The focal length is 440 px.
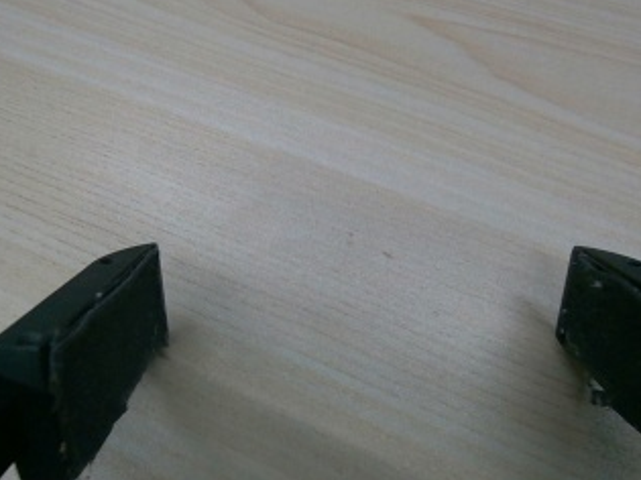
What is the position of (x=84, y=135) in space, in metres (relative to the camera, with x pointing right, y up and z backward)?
(-0.068, 0.030, -0.127)

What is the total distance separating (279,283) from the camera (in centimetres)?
10.6

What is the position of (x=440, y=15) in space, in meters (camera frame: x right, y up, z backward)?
(0.041, 0.077, -0.151)

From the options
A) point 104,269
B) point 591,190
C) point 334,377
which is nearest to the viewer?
point 104,269

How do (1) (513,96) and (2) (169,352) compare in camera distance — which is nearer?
(2) (169,352)

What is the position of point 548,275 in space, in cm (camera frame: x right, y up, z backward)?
(5.6, -0.9, -10.7)

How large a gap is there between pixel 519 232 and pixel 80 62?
0.142 meters

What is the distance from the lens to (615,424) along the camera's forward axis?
9.2cm

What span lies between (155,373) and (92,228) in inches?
1.66

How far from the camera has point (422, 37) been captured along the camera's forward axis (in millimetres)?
146

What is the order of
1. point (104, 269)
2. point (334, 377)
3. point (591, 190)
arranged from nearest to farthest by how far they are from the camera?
point (104, 269), point (334, 377), point (591, 190)

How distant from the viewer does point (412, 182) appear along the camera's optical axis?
11.9 centimetres

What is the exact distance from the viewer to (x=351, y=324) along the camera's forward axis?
102 mm

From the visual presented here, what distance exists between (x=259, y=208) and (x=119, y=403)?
0.193 feet

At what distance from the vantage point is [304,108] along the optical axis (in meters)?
0.131

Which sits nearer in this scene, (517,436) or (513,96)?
(517,436)

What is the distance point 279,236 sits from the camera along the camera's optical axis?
112 mm

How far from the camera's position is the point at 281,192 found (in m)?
0.118

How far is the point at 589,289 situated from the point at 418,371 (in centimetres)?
3.8

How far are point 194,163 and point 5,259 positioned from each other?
0.170 ft

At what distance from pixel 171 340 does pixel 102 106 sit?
0.077 m

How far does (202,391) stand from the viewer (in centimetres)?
9.5
